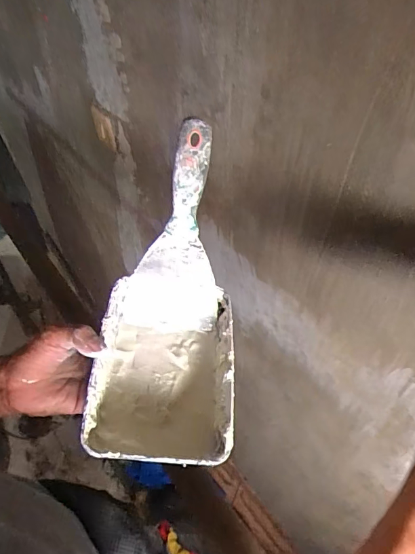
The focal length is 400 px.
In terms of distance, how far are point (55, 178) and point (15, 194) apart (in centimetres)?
33.1

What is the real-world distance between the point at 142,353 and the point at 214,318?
0.267 feet

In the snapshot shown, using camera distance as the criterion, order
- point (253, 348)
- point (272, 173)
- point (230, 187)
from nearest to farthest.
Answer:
point (272, 173)
point (230, 187)
point (253, 348)

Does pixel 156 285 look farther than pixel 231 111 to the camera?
No

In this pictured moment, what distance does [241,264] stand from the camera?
27.73 inches

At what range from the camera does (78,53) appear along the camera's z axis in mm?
803

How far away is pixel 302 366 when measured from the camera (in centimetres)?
68.5

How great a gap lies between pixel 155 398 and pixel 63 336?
0.100 meters

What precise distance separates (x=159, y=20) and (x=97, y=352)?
52.3 cm

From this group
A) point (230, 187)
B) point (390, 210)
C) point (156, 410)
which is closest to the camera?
point (156, 410)

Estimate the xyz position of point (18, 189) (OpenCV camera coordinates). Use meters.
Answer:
(-0.815, -0.376, 1.719)

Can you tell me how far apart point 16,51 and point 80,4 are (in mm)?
546

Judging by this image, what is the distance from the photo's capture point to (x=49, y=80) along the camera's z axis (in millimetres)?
1018

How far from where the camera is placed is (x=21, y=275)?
2.230 metres

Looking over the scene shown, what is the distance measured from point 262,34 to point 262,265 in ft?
1.067

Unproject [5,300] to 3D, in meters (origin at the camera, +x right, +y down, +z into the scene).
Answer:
(-1.130, 0.131, 2.232)

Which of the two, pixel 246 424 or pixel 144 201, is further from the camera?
pixel 246 424

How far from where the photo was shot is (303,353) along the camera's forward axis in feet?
2.172

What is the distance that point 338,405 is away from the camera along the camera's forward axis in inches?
25.54

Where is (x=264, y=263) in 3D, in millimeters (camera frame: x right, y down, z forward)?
(93, -23, 646)

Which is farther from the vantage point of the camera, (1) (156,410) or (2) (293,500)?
(2) (293,500)

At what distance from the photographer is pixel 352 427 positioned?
642mm

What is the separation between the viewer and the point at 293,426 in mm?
832
